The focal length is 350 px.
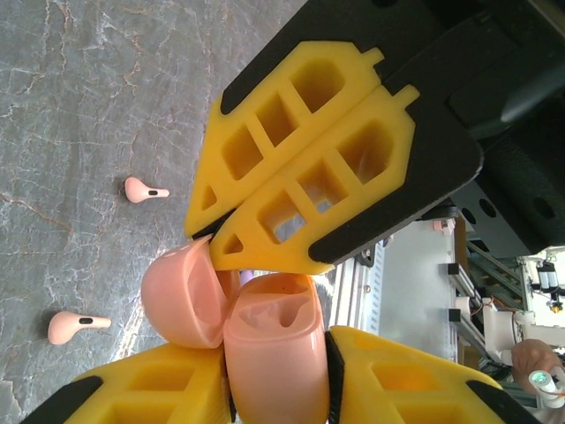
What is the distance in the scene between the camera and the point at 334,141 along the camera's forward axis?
7.3 centimetres

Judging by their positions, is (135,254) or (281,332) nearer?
(281,332)

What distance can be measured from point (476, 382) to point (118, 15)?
284 millimetres

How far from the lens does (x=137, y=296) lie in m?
0.221

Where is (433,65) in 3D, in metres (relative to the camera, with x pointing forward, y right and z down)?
(0.064, 0.029, -0.027)

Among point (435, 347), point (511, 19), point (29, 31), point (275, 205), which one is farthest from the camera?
point (435, 347)

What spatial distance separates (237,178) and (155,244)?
0.169 m

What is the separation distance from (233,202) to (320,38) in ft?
0.137

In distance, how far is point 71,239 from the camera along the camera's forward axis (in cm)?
19.5

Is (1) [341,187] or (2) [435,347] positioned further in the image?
(2) [435,347]

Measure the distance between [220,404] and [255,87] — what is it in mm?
68

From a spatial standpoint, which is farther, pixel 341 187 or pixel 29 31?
pixel 29 31

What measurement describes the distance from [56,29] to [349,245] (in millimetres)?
229

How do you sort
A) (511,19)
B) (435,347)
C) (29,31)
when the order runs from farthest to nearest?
(435,347), (29,31), (511,19)

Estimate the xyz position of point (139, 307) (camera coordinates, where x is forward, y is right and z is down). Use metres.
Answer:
(0.221, -0.089, 0.061)

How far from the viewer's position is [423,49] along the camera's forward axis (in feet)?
0.220

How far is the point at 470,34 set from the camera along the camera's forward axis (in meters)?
0.062

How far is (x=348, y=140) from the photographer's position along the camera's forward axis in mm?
73

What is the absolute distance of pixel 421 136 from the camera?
0.065 meters

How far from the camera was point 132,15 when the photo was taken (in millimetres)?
247

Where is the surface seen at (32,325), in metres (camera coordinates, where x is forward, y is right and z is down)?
(0.175, -0.125, 0.057)

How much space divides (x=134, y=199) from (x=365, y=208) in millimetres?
186

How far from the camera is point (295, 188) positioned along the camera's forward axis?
0.254 ft
